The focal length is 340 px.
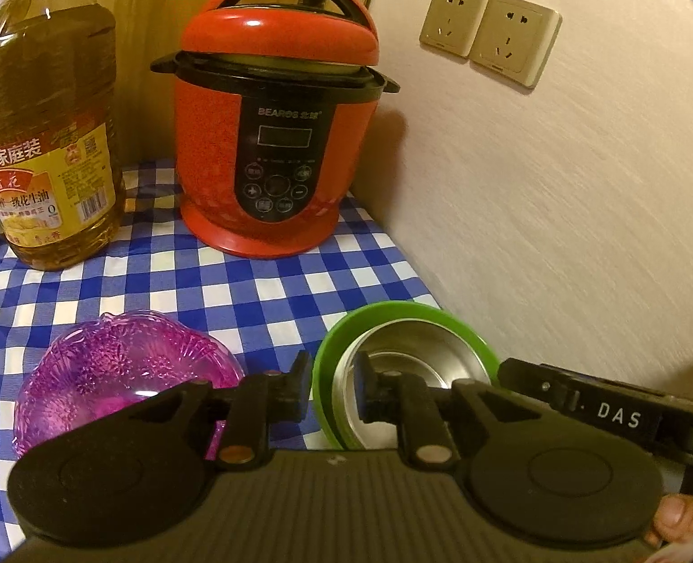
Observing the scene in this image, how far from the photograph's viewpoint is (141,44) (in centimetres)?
28.4

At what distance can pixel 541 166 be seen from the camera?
0.248m

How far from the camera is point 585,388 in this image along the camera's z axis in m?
0.114

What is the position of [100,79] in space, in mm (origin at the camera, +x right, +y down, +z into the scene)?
(-224, -186, 203)

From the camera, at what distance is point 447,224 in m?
0.363

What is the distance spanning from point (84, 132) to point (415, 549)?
1.133 ft

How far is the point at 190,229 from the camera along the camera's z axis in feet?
1.157

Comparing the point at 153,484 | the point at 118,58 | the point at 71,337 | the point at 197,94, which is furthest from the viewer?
the point at 118,58

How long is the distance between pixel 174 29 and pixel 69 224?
10.84 inches

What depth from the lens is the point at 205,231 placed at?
348mm

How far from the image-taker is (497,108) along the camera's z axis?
0.271 meters

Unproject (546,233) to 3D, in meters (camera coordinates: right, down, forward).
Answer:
(0.178, -0.042, 0.258)

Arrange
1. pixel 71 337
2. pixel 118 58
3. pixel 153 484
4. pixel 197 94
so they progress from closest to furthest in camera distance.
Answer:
pixel 153 484, pixel 71 337, pixel 197 94, pixel 118 58

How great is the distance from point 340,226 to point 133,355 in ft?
0.977

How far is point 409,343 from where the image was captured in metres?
0.256

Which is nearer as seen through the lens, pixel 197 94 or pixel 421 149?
pixel 197 94

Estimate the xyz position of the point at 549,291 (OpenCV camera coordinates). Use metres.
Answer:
(0.184, 0.010, 0.264)

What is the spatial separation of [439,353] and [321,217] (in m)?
0.220

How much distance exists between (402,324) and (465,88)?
25.5cm

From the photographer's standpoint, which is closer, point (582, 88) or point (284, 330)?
point (582, 88)

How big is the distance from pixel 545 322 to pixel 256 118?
30.7cm

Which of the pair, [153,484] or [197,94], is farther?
[197,94]

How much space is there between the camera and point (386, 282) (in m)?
0.385
